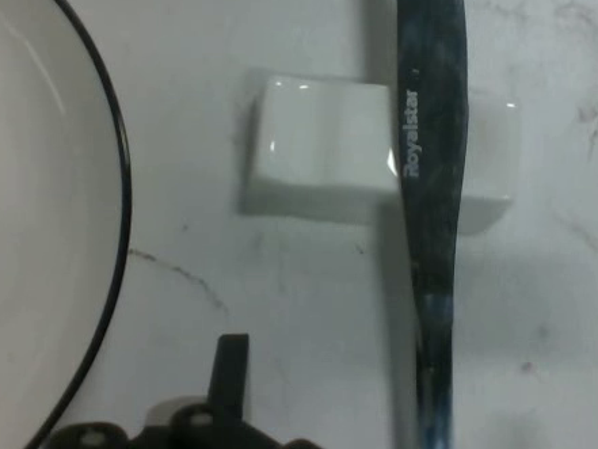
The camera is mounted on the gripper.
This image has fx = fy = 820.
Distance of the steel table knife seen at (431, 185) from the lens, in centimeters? 21.0
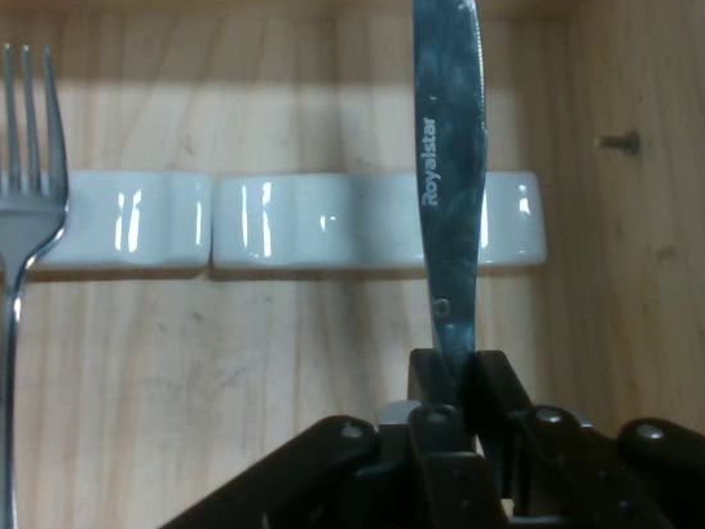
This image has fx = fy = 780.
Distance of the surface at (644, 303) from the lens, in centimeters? 24.1
